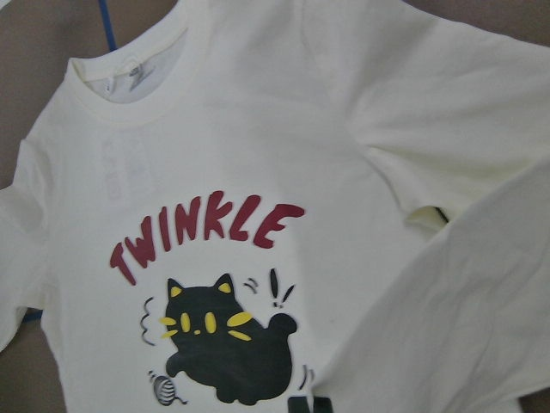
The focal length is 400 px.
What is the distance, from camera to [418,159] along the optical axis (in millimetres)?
303

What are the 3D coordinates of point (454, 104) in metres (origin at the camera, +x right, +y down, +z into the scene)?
(0.131, -0.074, 0.292)

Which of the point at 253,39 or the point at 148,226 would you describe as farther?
the point at 148,226

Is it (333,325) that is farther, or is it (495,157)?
(333,325)

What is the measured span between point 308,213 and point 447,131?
12.4cm

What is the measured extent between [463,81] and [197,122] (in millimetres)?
237

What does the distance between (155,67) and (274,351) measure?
1.002ft

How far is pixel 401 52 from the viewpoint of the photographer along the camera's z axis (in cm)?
30.7

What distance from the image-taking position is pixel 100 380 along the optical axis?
45.5cm

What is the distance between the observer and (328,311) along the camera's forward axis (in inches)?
12.96

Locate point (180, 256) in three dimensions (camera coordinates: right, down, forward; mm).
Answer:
(-96, 52, 400)

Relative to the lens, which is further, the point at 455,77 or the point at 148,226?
the point at 148,226

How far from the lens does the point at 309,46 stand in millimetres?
338

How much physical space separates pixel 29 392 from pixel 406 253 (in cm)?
51.4

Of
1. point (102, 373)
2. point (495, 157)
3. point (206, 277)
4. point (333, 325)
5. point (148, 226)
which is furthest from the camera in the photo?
point (102, 373)

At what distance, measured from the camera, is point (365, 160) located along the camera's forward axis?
1.048 feet

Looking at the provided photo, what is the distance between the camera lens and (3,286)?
53.3 cm

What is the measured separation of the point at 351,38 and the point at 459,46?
8.2 cm

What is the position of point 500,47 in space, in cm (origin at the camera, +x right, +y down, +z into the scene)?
(15.8, -11.0, 27.8)

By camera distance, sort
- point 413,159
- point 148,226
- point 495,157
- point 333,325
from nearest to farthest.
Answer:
point 495,157
point 413,159
point 333,325
point 148,226

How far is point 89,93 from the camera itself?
17.89 inches

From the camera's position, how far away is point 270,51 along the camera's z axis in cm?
35.4

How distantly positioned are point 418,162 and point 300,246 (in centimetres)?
11.7
